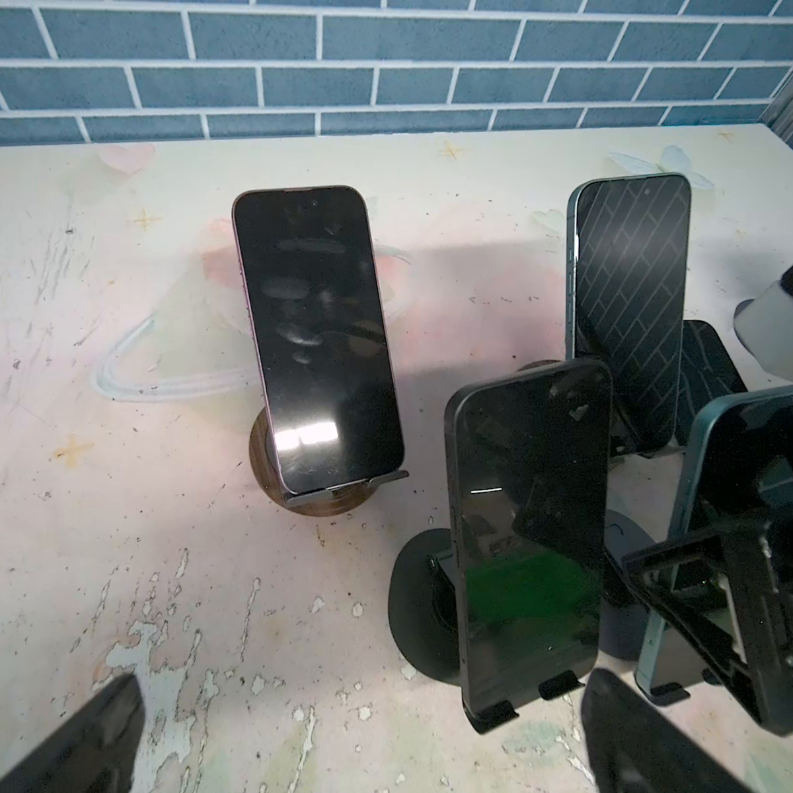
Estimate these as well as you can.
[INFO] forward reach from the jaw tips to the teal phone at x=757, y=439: 0.097 m
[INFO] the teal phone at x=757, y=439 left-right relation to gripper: right
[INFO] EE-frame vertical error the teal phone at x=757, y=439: up 0.005 m
